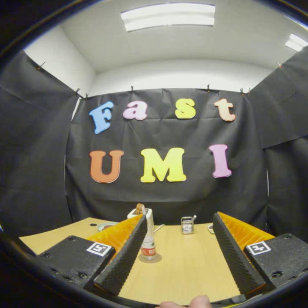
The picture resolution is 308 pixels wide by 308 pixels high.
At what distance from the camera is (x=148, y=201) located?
3.236ft

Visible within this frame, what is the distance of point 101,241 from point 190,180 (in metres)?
0.970

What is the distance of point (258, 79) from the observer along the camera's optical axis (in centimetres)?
141.2

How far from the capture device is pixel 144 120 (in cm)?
129.1

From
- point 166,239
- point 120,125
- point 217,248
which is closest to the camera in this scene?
point 217,248

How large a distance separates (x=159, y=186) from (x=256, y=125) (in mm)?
1063

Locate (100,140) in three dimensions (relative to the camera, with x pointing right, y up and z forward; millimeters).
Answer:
(-527, 151, 1295)

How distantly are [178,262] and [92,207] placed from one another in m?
0.928

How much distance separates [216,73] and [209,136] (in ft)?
4.473

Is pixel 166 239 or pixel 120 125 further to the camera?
pixel 120 125

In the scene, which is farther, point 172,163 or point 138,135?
point 138,135

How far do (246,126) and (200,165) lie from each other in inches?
24.29

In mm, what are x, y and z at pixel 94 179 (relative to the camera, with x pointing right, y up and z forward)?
(-530, -246, 1142)

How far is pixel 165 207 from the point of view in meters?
0.948

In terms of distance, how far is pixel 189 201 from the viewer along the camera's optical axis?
0.934 meters

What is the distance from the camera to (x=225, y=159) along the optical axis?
99.4 centimetres

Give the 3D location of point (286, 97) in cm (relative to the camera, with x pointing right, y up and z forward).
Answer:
(97.4, 53.1, 61.8)

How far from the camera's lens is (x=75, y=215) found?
1063 millimetres

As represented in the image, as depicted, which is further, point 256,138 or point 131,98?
point 131,98

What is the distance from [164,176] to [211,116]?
2.458 ft

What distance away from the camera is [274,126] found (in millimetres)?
796

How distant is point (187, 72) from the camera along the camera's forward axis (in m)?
1.708

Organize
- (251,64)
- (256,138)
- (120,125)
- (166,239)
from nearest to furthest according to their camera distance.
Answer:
(166,239)
(256,138)
(120,125)
(251,64)
